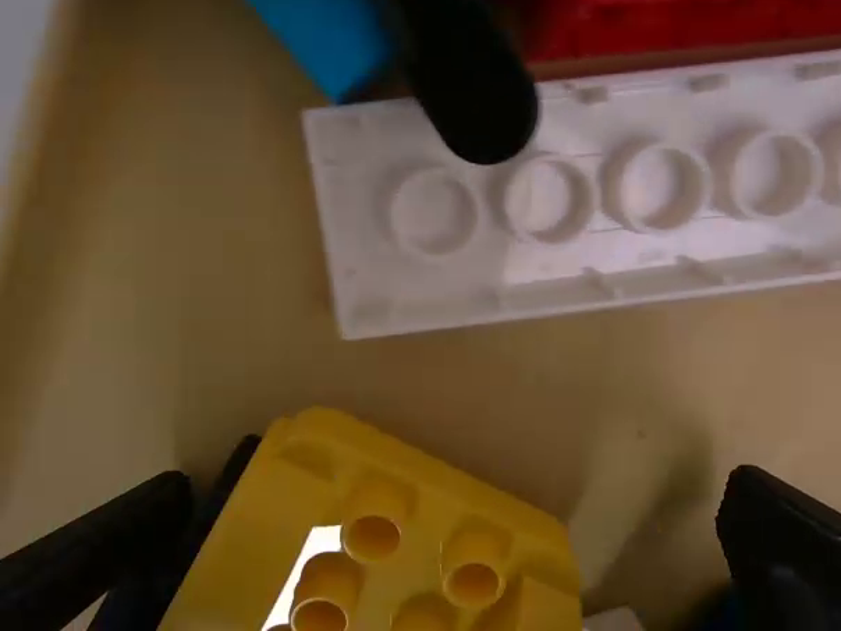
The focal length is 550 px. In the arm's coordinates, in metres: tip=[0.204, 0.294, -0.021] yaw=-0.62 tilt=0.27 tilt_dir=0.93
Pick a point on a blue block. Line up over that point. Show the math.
Blue block: pixel (316, 4)
Where the gripper would land: (460, 499)
Offset right in the picture ≈ -0.016 m
Offset up in the picture ≈ 0.074 m
Picture right, in the arm's axes = (cos(yaw), sin(yaw)) = (cos(-0.62), sin(-0.62)) = (0.814, -0.581)
Picture up, in the arm's axes = (-sin(yaw), cos(yaw)) = (0.581, 0.814)
Move = offset right × picture right + offset up × picture up = -0.016 × (0.814, -0.581) + 0.074 × (0.581, 0.814) = (0.030, 0.070) m
New position = tip + move = (0.204, 0.294) + (0.030, 0.070) = (0.234, 0.364) m
Length of the move = √(0.030² + 0.070²) = 0.076 m
Lined up already (within 0.02 m)? 0.076 ≥ 0.02, so no
